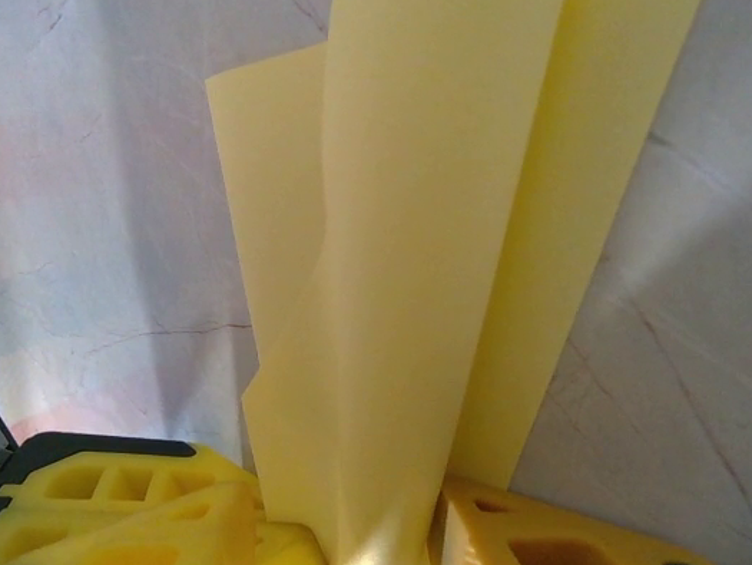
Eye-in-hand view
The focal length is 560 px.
Query: What vertical offset, in the gripper frame, lies between the yellow paper near [630, 3] and the gripper's approach axis, in cm?
Result: up 7.4 cm
Query: Should the end effector go left or right so it's aligned with the yellow paper near [630, 3]?
Result: right
